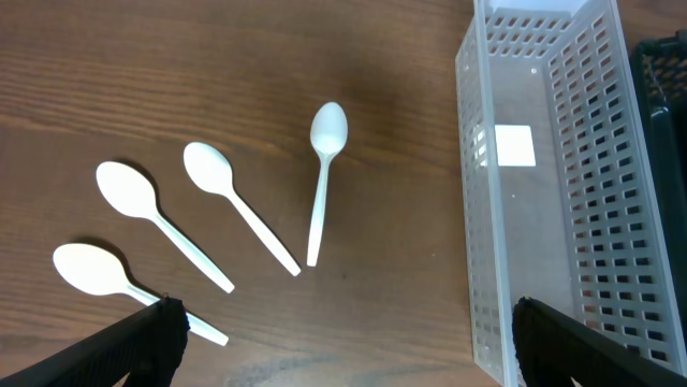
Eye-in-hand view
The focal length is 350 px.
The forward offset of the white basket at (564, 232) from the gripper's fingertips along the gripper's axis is 23 cm.
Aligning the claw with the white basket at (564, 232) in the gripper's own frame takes 22 cm to the right and 12 cm down.
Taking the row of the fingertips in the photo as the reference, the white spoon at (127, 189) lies above it.
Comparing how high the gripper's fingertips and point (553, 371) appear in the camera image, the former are higher.
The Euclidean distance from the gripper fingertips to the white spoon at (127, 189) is 31 cm.
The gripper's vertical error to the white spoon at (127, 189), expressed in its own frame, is 7 cm down.
